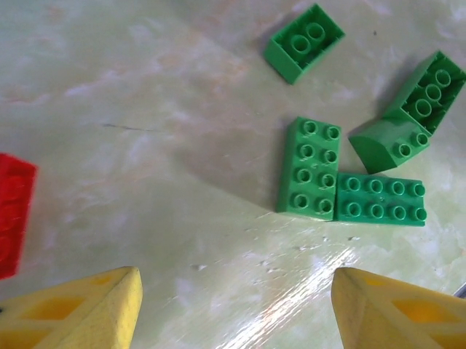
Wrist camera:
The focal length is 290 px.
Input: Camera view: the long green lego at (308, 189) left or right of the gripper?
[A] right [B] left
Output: A
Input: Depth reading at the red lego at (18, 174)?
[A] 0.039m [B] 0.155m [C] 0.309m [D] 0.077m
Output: B
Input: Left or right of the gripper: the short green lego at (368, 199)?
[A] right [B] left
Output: A
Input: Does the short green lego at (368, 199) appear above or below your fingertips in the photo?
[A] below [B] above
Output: B
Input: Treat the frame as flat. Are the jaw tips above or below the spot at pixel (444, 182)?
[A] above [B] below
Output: B
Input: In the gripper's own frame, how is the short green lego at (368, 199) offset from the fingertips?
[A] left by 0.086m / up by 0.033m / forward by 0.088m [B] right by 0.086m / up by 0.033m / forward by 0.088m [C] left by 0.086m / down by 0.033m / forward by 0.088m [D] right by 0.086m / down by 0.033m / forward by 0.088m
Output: D
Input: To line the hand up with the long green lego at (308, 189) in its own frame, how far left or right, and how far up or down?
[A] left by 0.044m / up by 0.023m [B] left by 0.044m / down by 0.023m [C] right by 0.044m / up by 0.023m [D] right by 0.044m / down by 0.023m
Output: D
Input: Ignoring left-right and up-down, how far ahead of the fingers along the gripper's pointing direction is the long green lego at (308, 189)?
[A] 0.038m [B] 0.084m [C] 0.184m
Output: B
